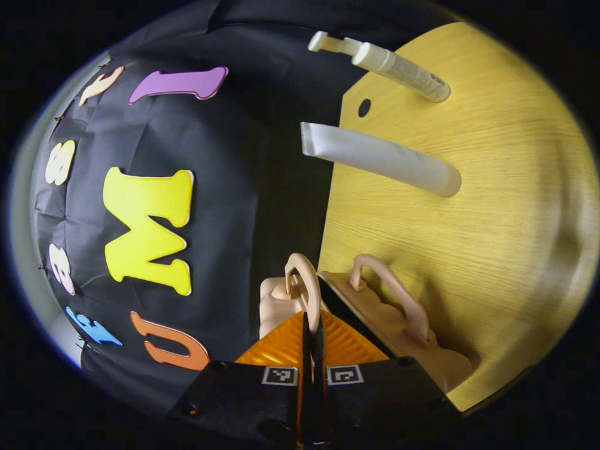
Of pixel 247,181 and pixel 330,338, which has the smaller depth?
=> Pixel 330,338, I think.
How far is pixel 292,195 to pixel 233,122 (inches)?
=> approx 9.9 inches
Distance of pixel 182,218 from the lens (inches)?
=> 15.6 inches.
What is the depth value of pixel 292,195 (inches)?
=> Roughly 17.5 inches.
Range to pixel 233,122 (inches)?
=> That's 15.5 inches.
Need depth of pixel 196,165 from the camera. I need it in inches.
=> Depth: 15.4 inches.
